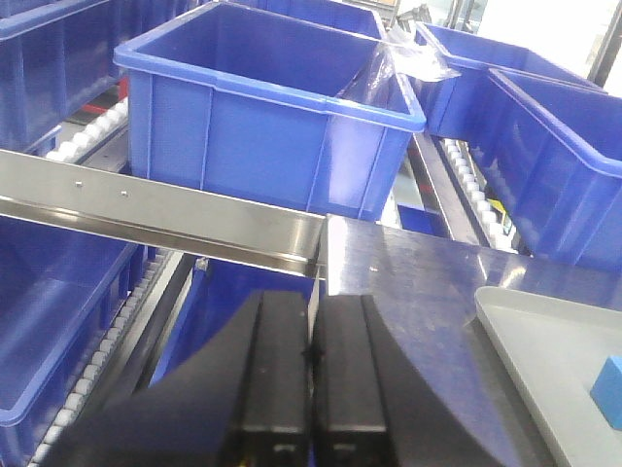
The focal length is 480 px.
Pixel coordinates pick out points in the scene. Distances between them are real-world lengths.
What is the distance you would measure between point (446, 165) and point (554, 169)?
221mm

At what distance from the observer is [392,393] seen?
78 millimetres

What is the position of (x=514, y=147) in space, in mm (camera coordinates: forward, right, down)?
(758, 330, -102)

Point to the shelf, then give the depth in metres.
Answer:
(155, 207), 0.611 metres

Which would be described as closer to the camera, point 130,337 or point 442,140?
point 442,140

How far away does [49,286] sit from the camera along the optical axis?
1.213 meters

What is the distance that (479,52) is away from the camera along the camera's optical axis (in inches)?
41.58

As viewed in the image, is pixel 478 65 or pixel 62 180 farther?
pixel 478 65

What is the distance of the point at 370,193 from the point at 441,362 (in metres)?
0.263

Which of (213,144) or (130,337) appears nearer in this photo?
(213,144)

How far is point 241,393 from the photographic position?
7.4 cm

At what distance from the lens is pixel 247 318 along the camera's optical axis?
3.99 inches

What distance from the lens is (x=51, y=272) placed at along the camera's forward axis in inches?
47.94

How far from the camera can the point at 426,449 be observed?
0.064 meters

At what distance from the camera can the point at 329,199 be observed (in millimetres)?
601

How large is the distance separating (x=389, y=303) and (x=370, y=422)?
367 millimetres

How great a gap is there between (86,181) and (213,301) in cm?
63.6

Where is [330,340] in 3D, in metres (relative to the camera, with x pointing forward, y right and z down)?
(0.095, 0.005, 0.025)
